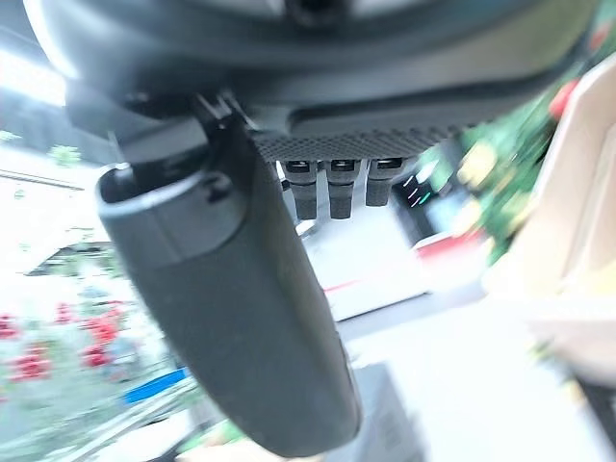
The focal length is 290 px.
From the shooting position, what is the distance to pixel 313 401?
0.246 ft

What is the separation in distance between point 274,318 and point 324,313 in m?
0.02

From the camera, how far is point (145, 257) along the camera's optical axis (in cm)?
5.0

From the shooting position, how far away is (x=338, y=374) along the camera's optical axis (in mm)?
78

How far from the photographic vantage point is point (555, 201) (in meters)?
0.35

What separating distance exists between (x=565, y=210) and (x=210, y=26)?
17.82 inches

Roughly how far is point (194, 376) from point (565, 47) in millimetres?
92

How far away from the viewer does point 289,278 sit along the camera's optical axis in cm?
6.2

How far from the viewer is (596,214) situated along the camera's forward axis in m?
0.35

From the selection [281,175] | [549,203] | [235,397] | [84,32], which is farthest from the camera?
[549,203]

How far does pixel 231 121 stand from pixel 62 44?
0.03m

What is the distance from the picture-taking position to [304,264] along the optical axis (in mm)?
69

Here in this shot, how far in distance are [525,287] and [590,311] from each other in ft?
0.27

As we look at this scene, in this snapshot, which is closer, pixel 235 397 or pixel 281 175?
pixel 235 397

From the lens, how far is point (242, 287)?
5.6cm

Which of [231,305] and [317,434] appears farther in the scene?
[317,434]

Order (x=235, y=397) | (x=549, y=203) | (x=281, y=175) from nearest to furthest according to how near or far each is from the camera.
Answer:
(x=235, y=397)
(x=281, y=175)
(x=549, y=203)

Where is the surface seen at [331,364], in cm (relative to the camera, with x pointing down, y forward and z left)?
(3.2, 7.6, -0.7)

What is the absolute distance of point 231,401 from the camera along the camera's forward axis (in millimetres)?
72

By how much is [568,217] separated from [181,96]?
0.45 metres

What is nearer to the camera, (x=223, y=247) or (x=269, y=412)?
(x=223, y=247)

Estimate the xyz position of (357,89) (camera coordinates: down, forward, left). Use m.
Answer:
(-0.026, 0.049, -0.009)

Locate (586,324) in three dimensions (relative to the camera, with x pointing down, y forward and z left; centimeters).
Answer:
(7.0, 23.7, -23.3)
